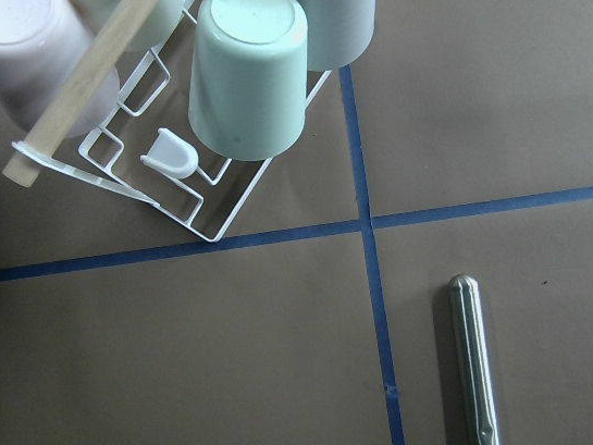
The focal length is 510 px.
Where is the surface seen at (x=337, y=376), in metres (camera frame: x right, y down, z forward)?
(0.033, 0.122, 0.398)

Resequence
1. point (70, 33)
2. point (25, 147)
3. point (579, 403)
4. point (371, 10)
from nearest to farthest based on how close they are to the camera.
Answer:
point (25, 147) < point (70, 33) < point (371, 10) < point (579, 403)

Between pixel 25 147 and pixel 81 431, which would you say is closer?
pixel 25 147

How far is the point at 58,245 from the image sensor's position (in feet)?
1.351

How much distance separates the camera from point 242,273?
1.331ft

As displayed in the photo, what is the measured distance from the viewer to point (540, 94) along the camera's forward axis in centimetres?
40.8

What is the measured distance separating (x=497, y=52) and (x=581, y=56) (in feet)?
0.228

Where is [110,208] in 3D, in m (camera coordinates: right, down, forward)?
(-0.149, -0.011, 0.413)

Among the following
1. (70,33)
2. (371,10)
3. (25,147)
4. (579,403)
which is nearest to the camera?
(25,147)

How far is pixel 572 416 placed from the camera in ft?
1.277

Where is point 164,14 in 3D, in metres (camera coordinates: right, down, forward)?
(-0.083, -0.131, 0.325)

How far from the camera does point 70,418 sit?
402 millimetres

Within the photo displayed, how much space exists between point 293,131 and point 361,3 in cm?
8.2

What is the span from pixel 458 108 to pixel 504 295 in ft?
0.511

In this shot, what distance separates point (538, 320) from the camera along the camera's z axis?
15.57 inches

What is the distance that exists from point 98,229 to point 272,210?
140 mm

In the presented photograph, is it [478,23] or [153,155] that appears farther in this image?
[478,23]

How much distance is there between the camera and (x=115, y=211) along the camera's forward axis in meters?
0.412

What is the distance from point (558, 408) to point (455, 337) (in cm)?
10.1

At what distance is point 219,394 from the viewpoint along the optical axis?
1.311 ft

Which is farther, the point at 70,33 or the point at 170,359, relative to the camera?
the point at 170,359

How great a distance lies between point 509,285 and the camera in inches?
15.67

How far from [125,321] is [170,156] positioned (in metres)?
0.201
